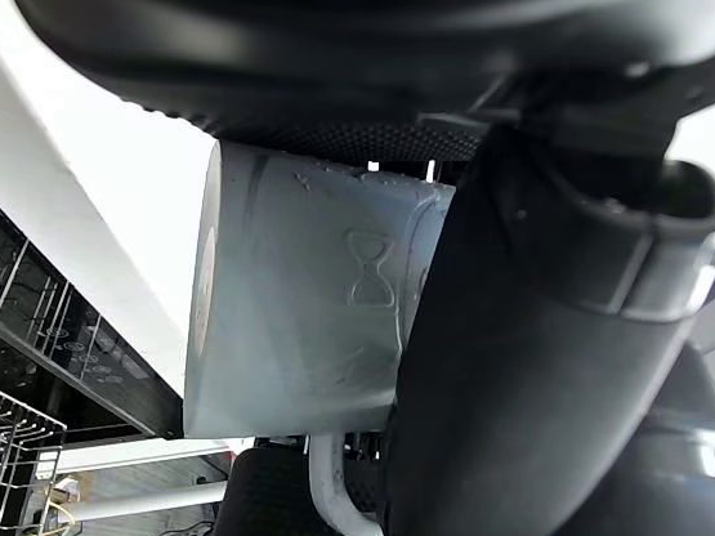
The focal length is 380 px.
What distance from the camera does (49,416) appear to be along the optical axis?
493 mm

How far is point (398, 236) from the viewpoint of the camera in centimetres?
8.0

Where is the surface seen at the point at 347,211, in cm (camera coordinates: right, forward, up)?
(-0.2, 7.8, 1.2)

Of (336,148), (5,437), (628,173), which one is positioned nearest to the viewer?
(628,173)

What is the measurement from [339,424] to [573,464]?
0.158ft

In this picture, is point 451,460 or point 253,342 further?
point 253,342

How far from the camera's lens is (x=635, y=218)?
0.127 ft

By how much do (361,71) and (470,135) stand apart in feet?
0.077

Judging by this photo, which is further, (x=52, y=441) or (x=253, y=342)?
(x=52, y=441)

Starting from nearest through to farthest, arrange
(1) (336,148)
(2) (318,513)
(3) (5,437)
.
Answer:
(1) (336,148) → (2) (318,513) → (3) (5,437)

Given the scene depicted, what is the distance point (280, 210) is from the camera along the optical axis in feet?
0.248

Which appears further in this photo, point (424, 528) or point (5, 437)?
point (5, 437)

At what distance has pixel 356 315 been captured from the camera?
79mm

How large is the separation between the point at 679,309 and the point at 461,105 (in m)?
0.035

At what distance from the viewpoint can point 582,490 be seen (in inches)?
1.99

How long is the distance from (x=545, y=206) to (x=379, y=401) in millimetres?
55

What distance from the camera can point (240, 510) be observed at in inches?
3.84

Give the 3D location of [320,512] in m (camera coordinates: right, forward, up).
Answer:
(-0.009, 0.095, -0.060)

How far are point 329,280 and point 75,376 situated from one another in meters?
0.439

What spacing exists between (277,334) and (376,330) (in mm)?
20

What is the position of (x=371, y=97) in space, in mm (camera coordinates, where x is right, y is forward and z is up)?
(2, 48, 21)

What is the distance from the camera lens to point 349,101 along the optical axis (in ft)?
0.160

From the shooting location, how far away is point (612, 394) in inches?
1.78
